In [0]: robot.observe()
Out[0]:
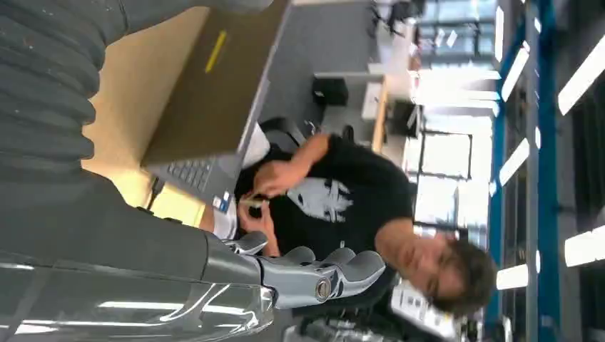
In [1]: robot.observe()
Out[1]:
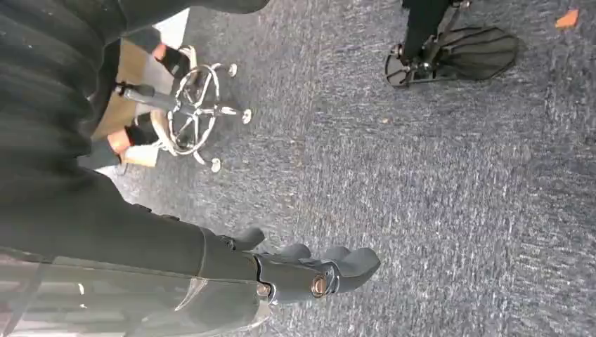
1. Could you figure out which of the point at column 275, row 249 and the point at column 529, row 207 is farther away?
point at column 275, row 249
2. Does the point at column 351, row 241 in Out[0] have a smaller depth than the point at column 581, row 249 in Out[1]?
Nope
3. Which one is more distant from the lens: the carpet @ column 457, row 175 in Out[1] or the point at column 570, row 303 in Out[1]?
carpet @ column 457, row 175 in Out[1]
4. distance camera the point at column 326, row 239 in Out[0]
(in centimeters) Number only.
85
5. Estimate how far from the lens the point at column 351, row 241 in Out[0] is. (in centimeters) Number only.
84
